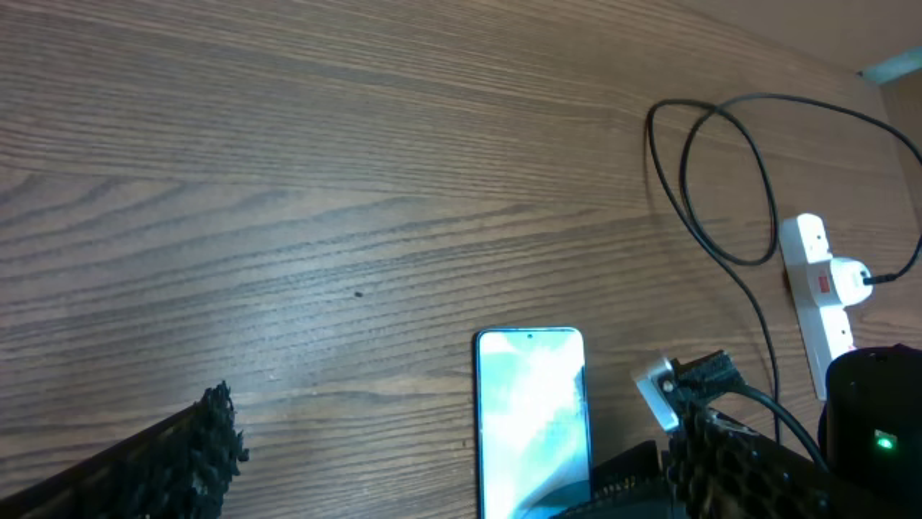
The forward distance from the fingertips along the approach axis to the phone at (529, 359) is 19.7 centimeters.
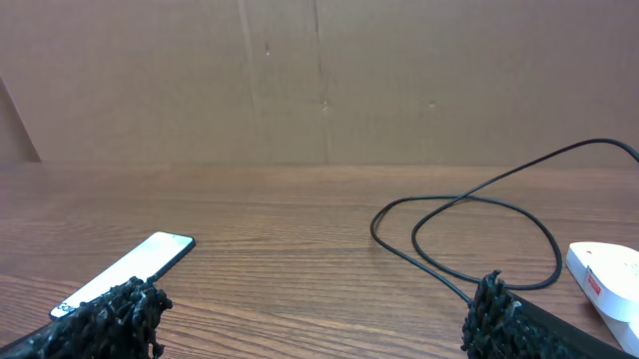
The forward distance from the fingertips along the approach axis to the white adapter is 16.3 centimeters.
